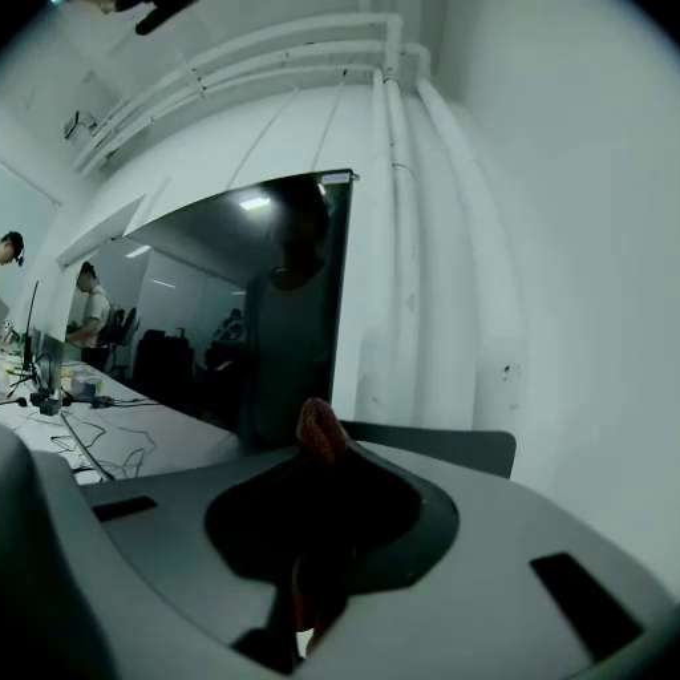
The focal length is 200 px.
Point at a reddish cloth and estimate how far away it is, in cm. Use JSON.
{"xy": [316, 432], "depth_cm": 8.9}
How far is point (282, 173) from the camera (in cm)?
51.8
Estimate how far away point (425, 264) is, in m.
0.355
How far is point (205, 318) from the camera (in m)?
0.131
